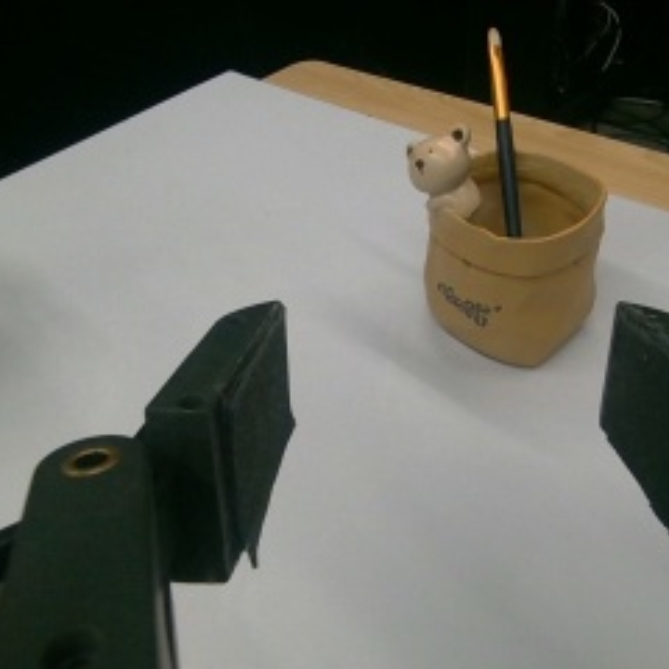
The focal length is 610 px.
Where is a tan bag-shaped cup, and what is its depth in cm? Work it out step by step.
Position in the image: (511, 285)
Edge pixels: (429, 247), (592, 268)
Span in pixels = sqrt((592 - 429)^2 + (268 - 247)^2) = 164 px
Actual span ≈ 7.4 cm
Distance from the camera = focal length * actual span / span in pixels = 610 * 7.4 / 164 = 27.5 cm
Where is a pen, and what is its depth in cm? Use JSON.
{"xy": [505, 149], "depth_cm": 27.9}
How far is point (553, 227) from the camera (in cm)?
30.5
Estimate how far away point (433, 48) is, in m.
1.337
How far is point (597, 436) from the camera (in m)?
0.265
